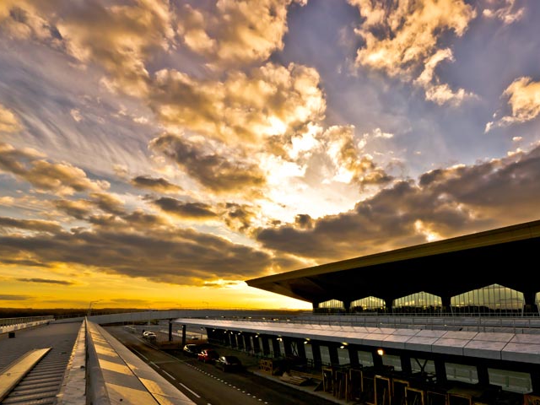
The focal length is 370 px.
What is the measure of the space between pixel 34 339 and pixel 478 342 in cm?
3084

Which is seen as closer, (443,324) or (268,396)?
(443,324)

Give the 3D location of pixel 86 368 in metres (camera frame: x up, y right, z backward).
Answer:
(-3.50, -3.87, -7.94)

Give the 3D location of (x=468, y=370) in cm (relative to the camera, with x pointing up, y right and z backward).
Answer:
(-1255, 1481, -2773)

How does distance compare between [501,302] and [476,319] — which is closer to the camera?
[476,319]

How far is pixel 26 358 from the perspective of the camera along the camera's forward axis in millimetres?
14250

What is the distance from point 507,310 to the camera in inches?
1950

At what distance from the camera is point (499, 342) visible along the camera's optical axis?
775 inches

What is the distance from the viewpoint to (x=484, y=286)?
5321 cm

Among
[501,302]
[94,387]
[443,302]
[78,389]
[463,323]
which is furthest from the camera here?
[443,302]

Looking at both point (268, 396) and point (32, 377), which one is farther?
point (268, 396)

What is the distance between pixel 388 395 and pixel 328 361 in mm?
17264

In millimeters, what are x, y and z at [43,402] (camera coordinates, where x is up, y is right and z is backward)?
(-4076, -4620, -7683)

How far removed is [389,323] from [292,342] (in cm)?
1905

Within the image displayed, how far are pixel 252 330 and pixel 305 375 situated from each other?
9.63 meters

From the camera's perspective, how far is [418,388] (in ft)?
78.2

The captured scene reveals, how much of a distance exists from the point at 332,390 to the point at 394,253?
77.7 ft

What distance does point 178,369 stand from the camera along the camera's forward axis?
150 ft

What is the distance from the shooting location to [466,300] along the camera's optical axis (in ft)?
183

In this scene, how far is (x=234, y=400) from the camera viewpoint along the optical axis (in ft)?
99.3

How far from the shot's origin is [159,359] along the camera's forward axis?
5336 centimetres

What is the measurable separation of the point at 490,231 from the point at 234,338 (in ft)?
152

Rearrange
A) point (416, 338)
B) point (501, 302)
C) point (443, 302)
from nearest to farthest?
point (416, 338), point (501, 302), point (443, 302)
